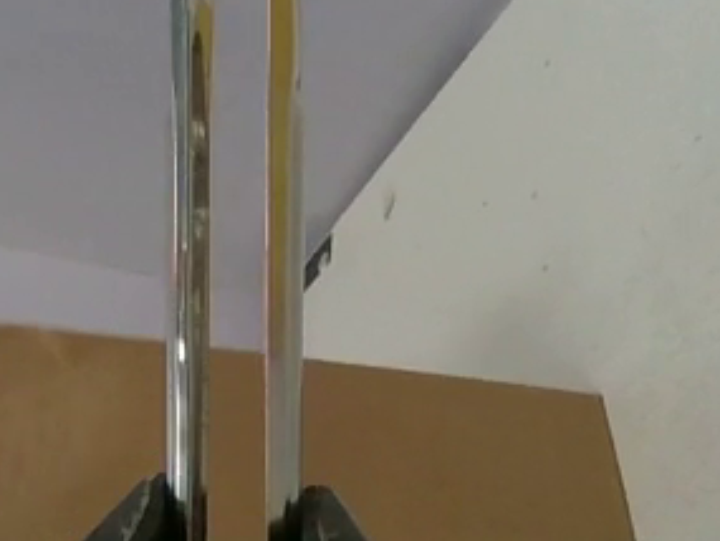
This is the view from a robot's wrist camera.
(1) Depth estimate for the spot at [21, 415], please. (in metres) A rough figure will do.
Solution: 0.41 m
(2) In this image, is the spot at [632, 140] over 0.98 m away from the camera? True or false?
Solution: false
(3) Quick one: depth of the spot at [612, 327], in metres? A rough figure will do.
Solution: 0.52 m
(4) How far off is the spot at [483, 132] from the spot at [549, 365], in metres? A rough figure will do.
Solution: 0.21 m
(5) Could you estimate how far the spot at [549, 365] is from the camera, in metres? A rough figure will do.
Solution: 0.58 m
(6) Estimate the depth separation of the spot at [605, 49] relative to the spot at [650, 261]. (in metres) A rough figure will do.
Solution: 0.08 m
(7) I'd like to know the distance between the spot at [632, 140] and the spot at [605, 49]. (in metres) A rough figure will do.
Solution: 0.07 m
